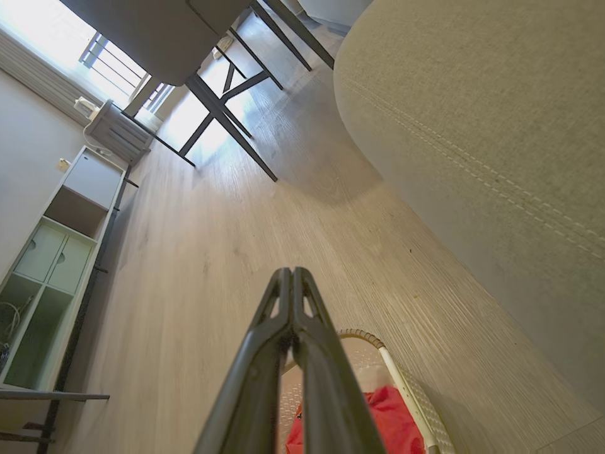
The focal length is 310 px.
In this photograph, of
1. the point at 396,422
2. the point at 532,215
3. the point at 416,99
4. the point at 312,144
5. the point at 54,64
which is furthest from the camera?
the point at 54,64

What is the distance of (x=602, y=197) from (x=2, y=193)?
10.240ft

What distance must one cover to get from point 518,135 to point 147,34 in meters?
0.889

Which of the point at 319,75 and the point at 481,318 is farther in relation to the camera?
the point at 319,75

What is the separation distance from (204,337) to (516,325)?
806mm

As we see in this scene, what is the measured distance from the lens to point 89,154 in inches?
100.21

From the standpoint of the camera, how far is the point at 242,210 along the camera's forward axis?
1195 mm

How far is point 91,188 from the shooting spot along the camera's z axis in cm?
225.5

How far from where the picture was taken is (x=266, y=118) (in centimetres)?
149.0

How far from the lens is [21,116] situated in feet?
9.369

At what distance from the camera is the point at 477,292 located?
19.42 inches

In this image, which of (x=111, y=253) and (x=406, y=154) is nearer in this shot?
(x=406, y=154)

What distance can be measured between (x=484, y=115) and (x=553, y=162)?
5.9 centimetres

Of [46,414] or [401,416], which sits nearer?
[401,416]

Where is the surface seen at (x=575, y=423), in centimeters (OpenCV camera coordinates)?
(31.1, 22.4, 35.4)

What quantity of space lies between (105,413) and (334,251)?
1.123 meters

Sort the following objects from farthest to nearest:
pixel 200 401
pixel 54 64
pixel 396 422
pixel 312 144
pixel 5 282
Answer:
pixel 54 64 > pixel 5 282 > pixel 312 144 > pixel 200 401 > pixel 396 422

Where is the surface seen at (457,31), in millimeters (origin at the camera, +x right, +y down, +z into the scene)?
(129, -163, 261)

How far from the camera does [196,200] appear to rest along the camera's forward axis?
160.8cm

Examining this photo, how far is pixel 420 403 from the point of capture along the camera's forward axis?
35.5cm

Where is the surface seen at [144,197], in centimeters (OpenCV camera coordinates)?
(-132.2, -24.9, 253.6)

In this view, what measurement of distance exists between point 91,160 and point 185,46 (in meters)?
2.234

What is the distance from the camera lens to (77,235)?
74.26 inches
